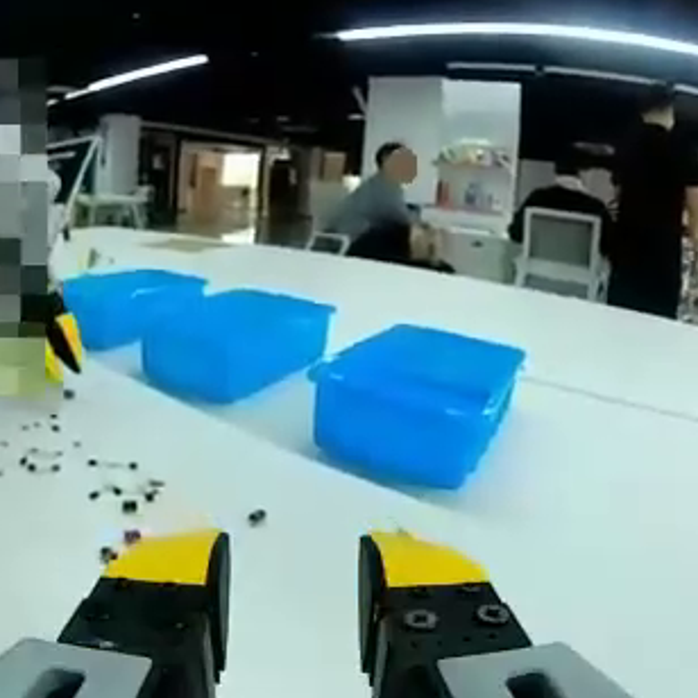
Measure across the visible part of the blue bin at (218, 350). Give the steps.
Actual size ≈ 17.4 cm
Edges: (143, 346), (325, 346)
Size in the image = 325 - 143 = 182 px
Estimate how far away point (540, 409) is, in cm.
38.6
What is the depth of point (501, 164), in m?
3.658
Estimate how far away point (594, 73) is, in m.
3.739
